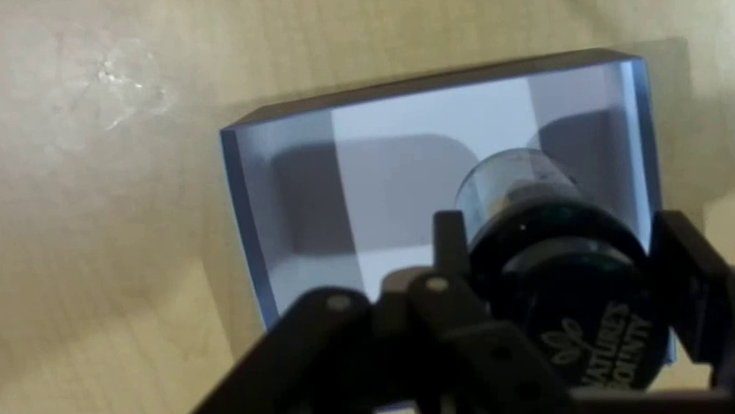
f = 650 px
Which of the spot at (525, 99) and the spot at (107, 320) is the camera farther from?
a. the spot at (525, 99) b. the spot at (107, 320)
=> b.
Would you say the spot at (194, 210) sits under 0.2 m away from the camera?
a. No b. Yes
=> a.
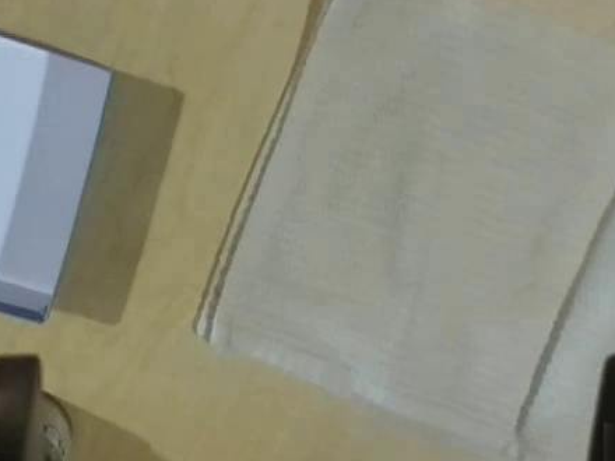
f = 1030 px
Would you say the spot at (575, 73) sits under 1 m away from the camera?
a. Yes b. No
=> a.
